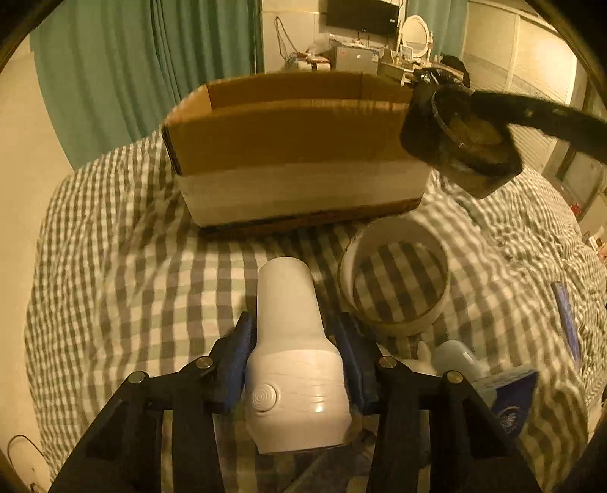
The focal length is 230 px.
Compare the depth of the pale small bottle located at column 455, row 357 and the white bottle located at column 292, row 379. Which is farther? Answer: The pale small bottle is the more distant one.
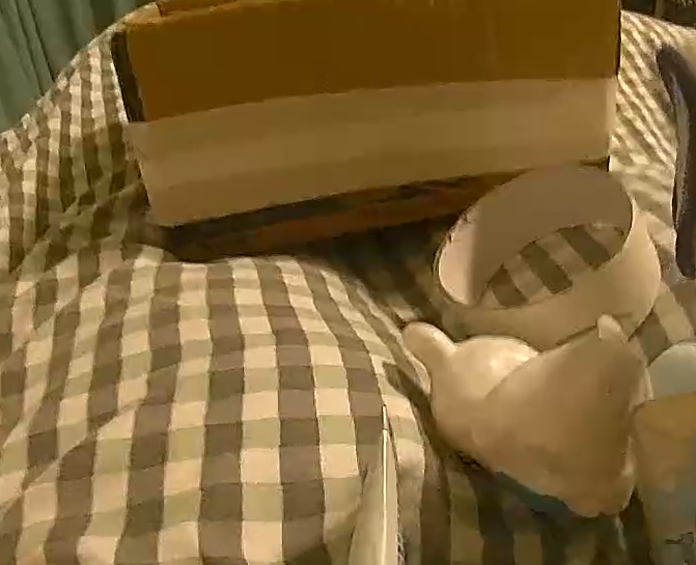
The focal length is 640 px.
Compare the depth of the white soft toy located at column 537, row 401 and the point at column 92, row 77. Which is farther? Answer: The point at column 92, row 77 is the more distant one.
